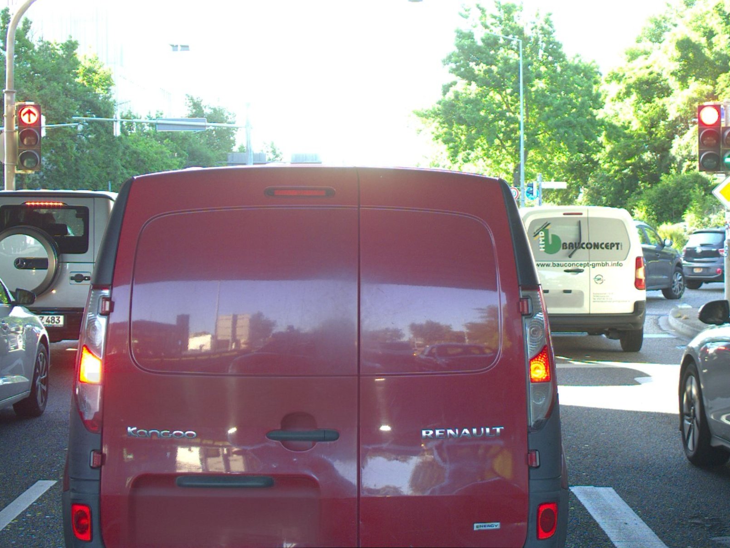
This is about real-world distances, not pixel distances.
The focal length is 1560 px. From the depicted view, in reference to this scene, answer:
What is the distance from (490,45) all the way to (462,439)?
68.5 metres

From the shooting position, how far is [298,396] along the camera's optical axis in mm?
5055

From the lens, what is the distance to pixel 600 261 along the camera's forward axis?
61.7 feet

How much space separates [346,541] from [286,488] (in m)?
0.26

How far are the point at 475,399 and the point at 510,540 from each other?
0.47 m

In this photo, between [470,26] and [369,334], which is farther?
[470,26]

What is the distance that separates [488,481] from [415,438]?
0.91ft

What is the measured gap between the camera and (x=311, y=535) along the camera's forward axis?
5.11m

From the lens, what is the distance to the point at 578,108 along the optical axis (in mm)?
69750

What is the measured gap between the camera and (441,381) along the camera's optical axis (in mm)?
5104

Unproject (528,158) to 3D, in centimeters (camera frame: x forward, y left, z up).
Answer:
(7484, -784, 551)

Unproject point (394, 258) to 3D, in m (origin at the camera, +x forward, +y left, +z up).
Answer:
(5.12, -0.10, 0.05)

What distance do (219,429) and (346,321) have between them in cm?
54

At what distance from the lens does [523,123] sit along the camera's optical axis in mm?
72872

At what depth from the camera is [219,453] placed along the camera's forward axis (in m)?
5.08

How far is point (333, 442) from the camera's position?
5072 millimetres

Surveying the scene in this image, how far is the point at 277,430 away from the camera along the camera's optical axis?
16.6ft

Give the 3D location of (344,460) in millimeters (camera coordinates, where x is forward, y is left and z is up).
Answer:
(5071, 66, -599)

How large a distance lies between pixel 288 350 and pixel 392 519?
2.10ft

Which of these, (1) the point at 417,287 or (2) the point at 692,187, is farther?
(2) the point at 692,187

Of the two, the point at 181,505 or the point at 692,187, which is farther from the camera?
the point at 692,187
